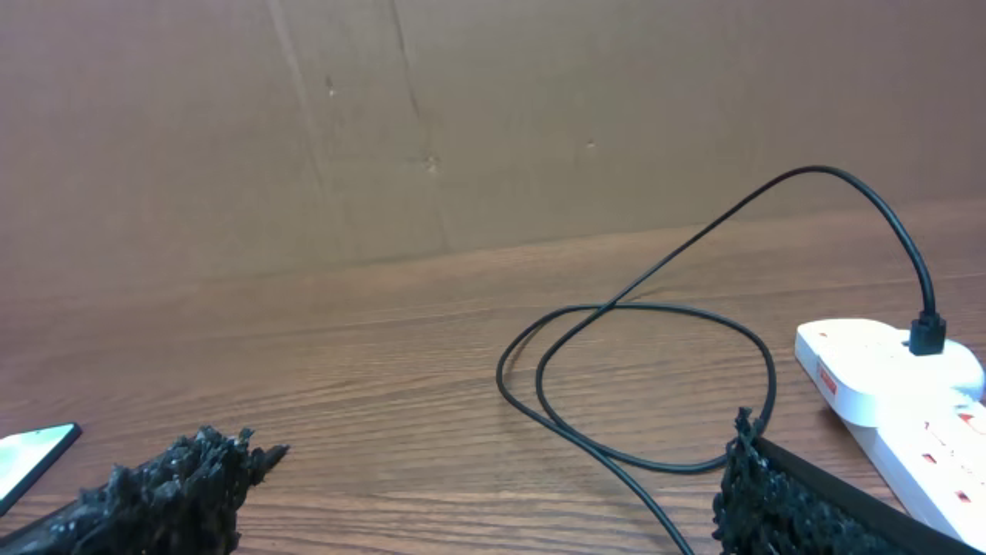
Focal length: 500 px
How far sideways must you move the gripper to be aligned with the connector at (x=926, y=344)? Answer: Right by 23.2 cm.
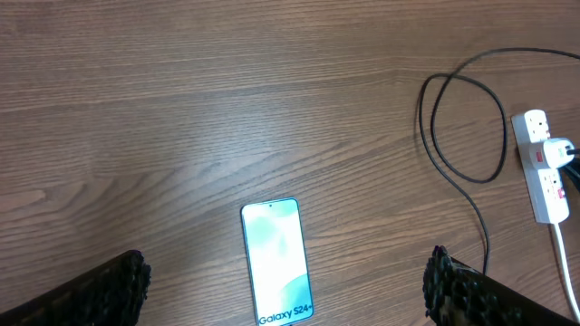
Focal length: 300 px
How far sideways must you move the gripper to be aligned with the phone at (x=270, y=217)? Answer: Left by 2.6 cm.
